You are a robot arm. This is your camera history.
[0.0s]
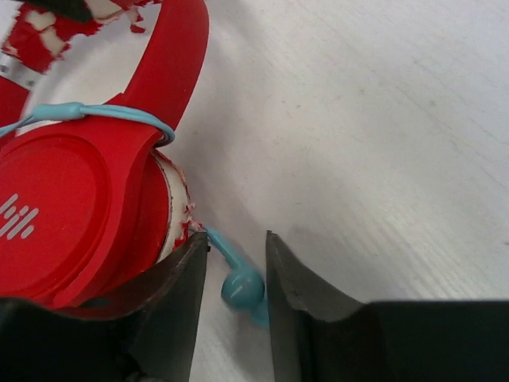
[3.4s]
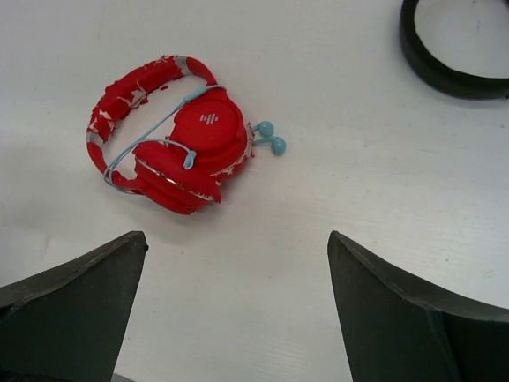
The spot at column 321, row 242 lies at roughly 34 centimeters from the camera.
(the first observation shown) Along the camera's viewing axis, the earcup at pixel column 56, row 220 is 12 centimeters out.
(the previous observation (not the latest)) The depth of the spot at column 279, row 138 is 18 centimeters.
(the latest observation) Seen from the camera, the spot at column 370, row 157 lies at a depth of 35 centimeters.
